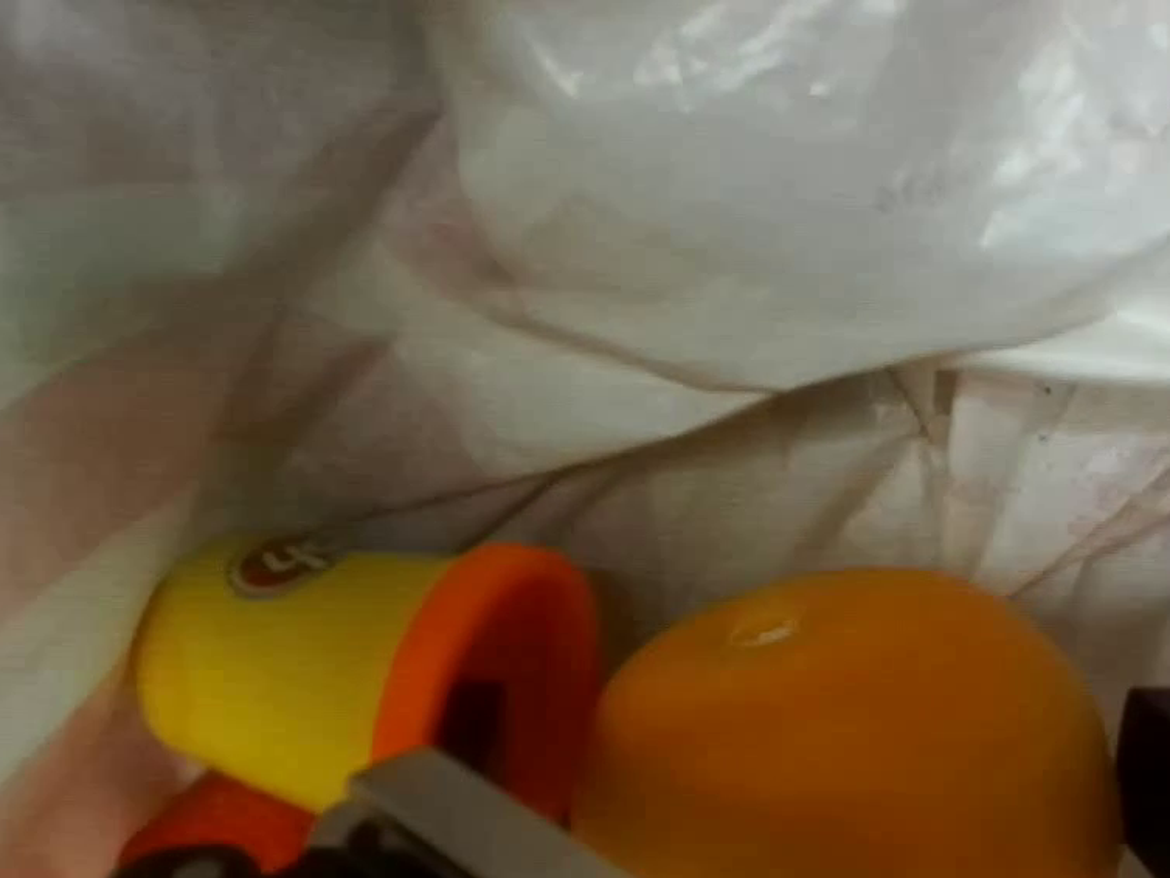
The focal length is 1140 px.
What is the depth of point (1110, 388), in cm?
17.6
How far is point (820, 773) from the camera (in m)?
0.14
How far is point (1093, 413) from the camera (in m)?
0.18
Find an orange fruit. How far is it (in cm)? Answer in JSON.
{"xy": [848, 781], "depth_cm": 14.0}
